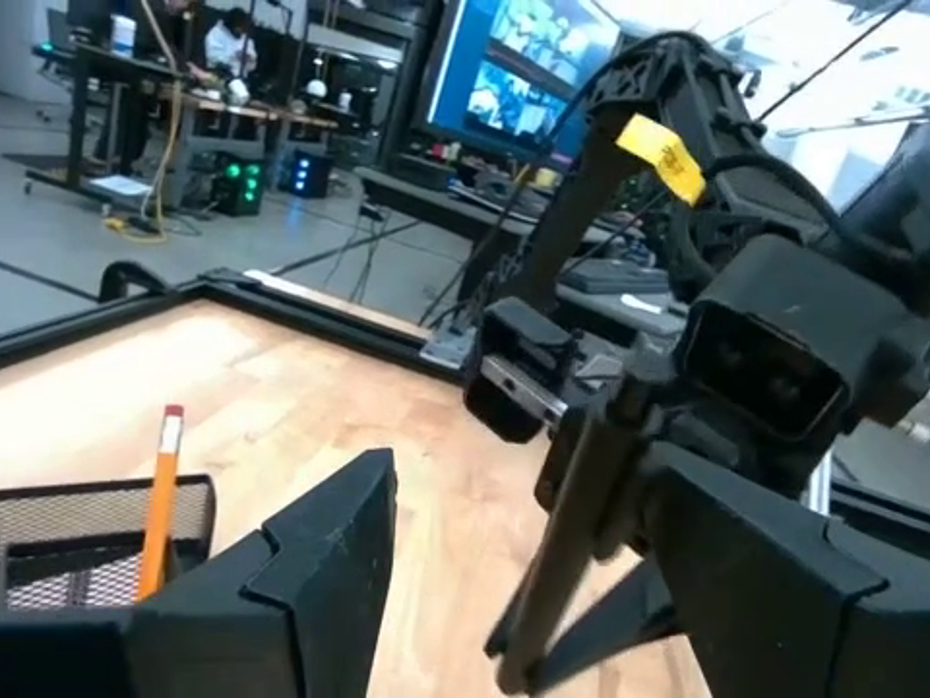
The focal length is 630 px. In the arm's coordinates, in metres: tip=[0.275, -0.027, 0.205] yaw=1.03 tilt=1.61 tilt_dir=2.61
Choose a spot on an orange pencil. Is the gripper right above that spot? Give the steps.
Orange pencil: at (157, 507)
Going straight down, the gripper lands: below the image
Offset right in the image ≈ -0.094 m
Offset up in the image ≈ 0.107 m
Image right, in the arm's axes = (cos(yaw), sin(yaw)) = (cos(1.03), sin(1.03)) = (0.515, 0.857)
Image up, in the arm's axes = (-sin(yaw), cos(yaw)) = (-0.857, 0.515)
Move = offset right × image right + offset up × image up = -0.094 × (0.515, 0.857) + 0.107 × (-0.857, 0.515) = (-0.140, -0.025) m
New position = tip + move = (0.275, -0.027) + (-0.140, -0.025) = (0.135, -0.052) m
Length of the move = √((-0.140)² + (-0.025)²) = 0.142 m
Lined up (within 0.02 m)? 0.142 ≥ 0.02, so no
